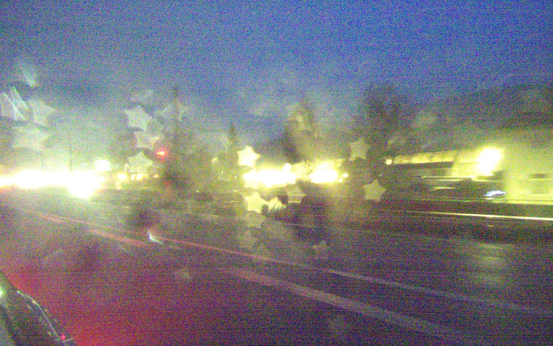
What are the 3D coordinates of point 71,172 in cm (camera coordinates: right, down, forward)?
(-3550, 6, 5082)

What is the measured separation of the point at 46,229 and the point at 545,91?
40.0 metres

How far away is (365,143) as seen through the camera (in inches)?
2020

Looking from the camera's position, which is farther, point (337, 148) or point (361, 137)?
point (337, 148)

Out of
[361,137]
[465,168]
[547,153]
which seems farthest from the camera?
[465,168]

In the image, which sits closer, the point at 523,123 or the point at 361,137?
the point at 523,123

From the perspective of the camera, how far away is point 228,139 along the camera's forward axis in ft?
213

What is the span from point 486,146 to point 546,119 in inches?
1192

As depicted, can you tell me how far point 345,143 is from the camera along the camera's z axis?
5521cm

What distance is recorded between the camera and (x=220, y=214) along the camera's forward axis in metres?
12.3

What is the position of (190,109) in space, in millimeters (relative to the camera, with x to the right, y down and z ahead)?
(-824, -608, 2890)

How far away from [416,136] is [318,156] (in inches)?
622

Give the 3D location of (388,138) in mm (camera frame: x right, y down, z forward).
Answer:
(19754, -5554, 48643)

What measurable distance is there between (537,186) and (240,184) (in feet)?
158

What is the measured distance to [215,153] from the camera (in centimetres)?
7766

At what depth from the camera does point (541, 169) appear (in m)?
26.6

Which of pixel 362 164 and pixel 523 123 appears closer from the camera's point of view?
pixel 523 123

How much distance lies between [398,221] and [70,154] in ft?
190

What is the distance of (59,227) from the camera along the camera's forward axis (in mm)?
9005

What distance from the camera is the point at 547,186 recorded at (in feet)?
86.8

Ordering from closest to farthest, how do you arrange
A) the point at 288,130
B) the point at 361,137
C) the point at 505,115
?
the point at 505,115, the point at 361,137, the point at 288,130

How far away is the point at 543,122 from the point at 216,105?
34499mm

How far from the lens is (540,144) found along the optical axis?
1045 inches
